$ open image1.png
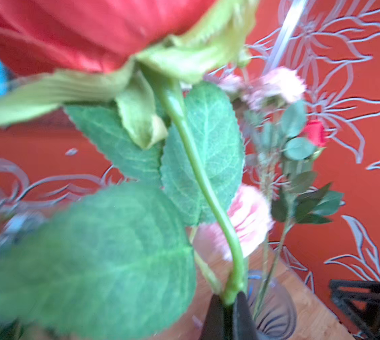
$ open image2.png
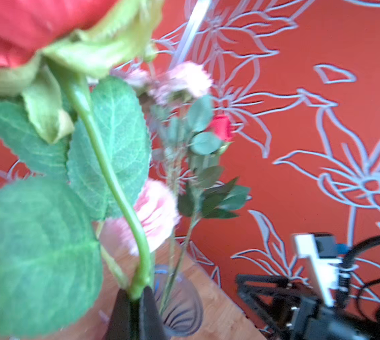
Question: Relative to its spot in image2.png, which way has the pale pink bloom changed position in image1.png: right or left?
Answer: Right.

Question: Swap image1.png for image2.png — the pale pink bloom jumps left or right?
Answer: Left.

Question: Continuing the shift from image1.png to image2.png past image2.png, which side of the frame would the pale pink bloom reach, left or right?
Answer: Left.

